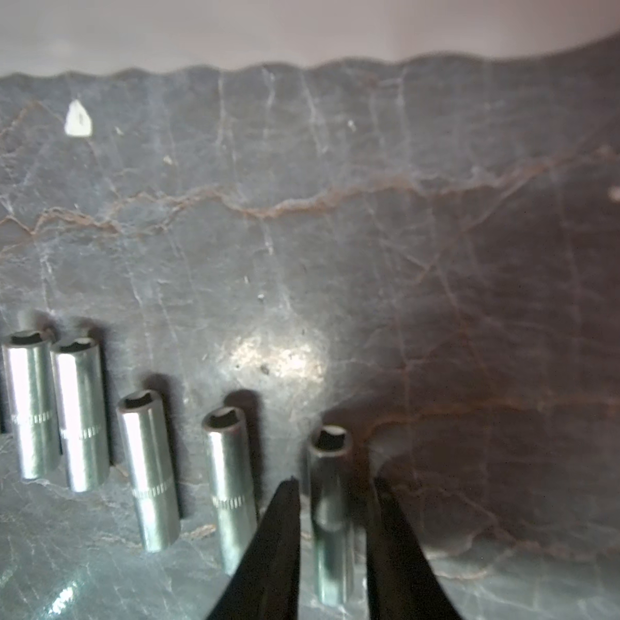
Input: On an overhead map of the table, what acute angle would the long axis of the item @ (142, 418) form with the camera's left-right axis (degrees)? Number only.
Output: 83
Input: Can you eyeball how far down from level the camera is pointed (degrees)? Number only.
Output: 66
